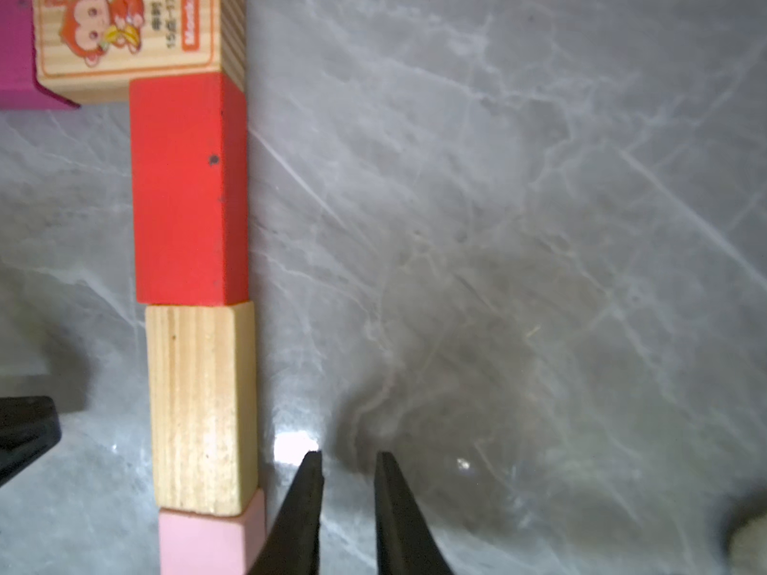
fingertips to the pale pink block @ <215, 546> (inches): left: 1.6 / down: 0.9 / back: 0.3
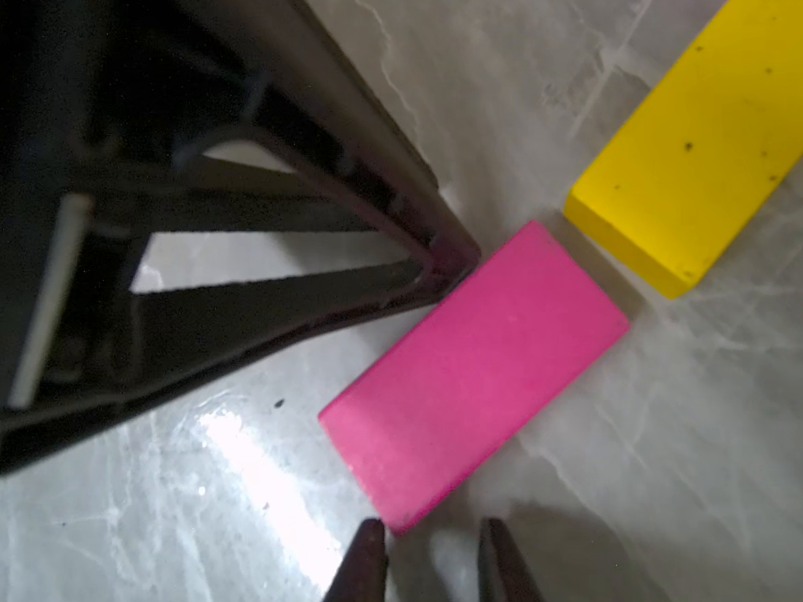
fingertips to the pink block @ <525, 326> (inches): right: 0.7 / up: 1.6 / forward: 0.6
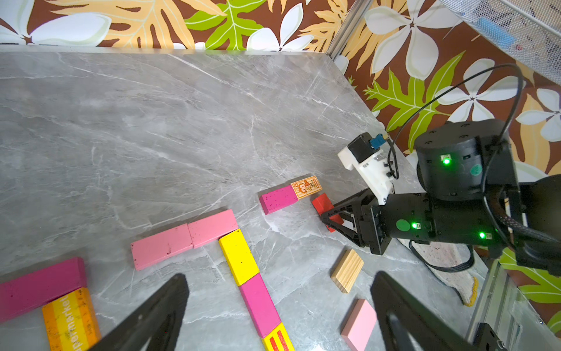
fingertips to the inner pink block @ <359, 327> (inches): right: 4.5 / down: 8.7 / forward: 3.8
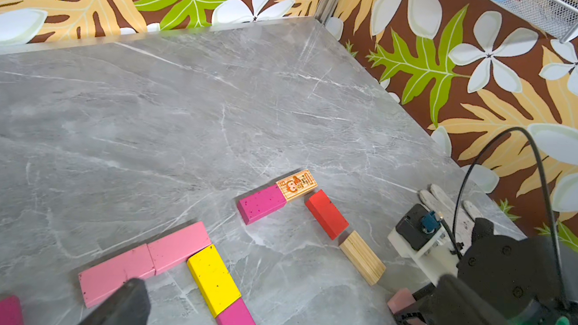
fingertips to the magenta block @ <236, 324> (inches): left: 2.1 / down: 8.2 / forward: 4.7
